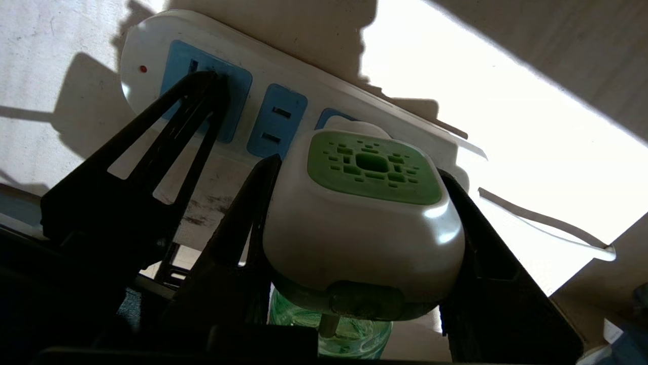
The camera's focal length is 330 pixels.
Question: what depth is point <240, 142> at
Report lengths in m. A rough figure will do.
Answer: 0.14 m

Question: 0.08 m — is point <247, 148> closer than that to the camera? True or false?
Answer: False

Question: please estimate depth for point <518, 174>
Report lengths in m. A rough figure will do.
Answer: 0.19 m

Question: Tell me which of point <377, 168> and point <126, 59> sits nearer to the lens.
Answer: Point <377, 168>

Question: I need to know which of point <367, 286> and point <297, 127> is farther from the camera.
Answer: Point <297, 127>

